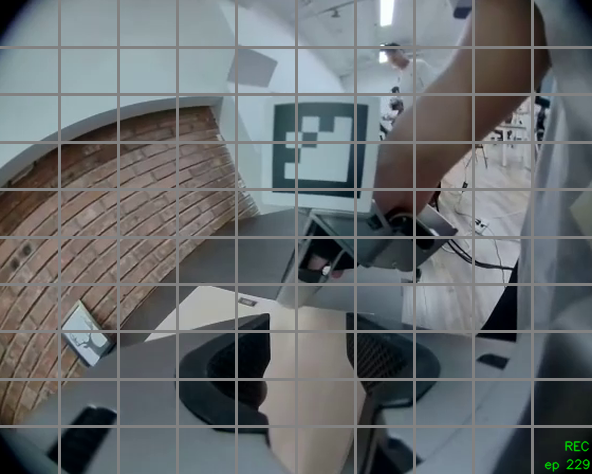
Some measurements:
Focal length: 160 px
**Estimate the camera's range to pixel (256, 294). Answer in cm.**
Approximately 29.5cm.

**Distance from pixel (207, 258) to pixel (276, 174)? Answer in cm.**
55.0cm or so.

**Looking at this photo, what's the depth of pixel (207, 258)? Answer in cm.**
Looks like 54.1cm.

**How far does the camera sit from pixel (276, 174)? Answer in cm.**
Approximately 10.2cm.

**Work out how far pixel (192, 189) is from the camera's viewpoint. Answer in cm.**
69.5cm, roughly.

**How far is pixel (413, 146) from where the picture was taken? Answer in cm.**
It's roughly 9.8cm from the lens.

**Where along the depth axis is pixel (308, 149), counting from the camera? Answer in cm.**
Approximately 9.4cm.

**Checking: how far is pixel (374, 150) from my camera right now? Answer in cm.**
That's 8.3cm.

